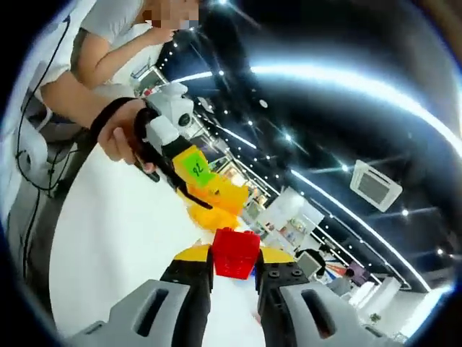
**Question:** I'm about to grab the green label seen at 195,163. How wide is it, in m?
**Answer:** 0.018

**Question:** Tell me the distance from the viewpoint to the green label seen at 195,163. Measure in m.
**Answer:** 0.132

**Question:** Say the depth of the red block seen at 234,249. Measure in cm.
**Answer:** 9.7

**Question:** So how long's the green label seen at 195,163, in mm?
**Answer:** 29

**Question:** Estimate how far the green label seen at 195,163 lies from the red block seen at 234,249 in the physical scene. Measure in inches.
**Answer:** 3.1

